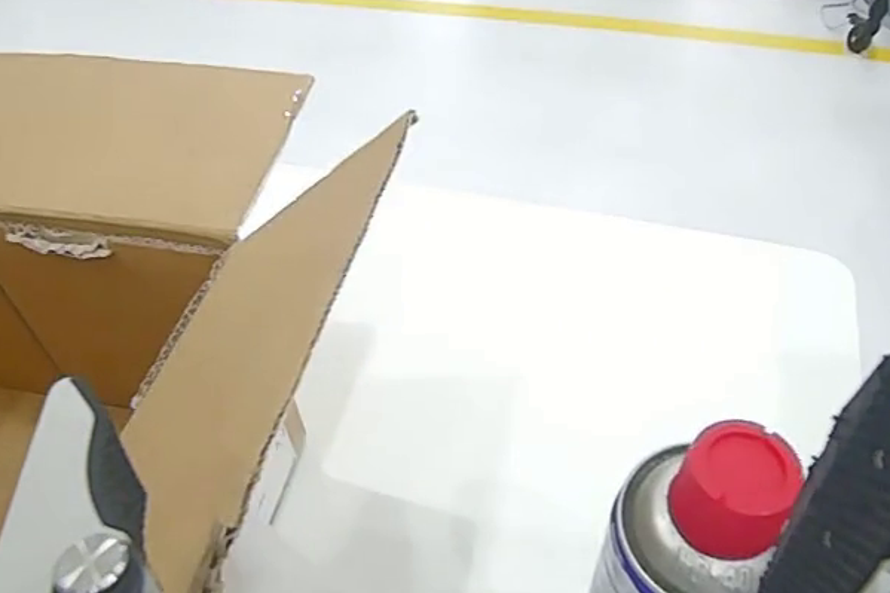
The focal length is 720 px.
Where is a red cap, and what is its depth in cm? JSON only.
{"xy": [737, 485], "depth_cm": 19.8}
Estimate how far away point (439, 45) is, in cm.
206.7
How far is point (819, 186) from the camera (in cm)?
153.8
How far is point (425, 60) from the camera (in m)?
2.016
